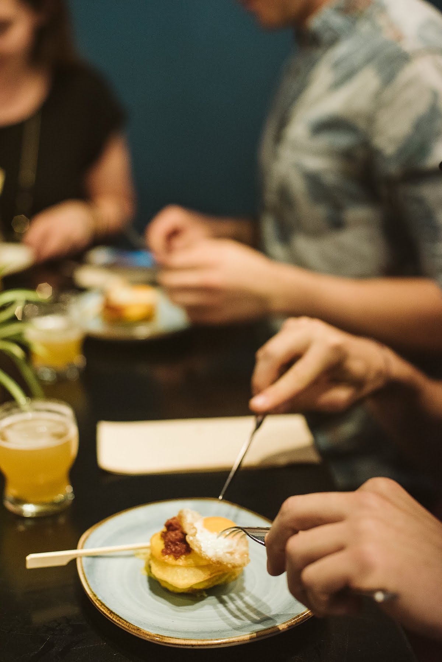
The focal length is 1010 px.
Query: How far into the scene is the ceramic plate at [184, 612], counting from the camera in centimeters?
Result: approximately 74.1 centimeters
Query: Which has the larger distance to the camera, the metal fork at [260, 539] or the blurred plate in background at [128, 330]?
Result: the blurred plate in background
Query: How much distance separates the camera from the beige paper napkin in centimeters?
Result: approximately 100.4 centimeters
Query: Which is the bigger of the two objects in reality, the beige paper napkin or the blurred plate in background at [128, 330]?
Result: the beige paper napkin
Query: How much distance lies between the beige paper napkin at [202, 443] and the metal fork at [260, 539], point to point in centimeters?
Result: approximately 20.8 centimeters
